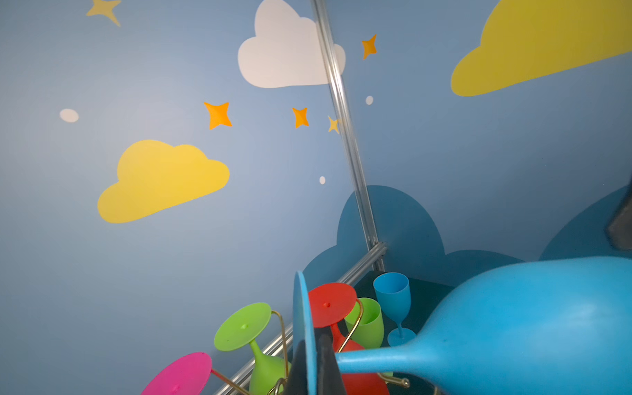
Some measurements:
### Which object has the greater depth, pixel column 518, row 240 or pixel column 129, row 50? Format: JSON
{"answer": "pixel column 518, row 240"}

### Given 80 cm, is pixel column 89, row 21 nearer the camera than that? Format: JSON
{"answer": true}

### Estimate the camera's range to pixel column 392, row 35. Report lengths in cm. Format: JSON
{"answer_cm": 67}

### Taking 30 cm as the threshold, is pixel column 223, row 39 beyond it from the camera? Format: JSON
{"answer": true}

### Camera-to-pixel column 183, row 330 range (cm)? Format: JSON
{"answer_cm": 48}

### is pixel column 567, row 220 closer than 42 cm to the camera
Format: JSON
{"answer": false}

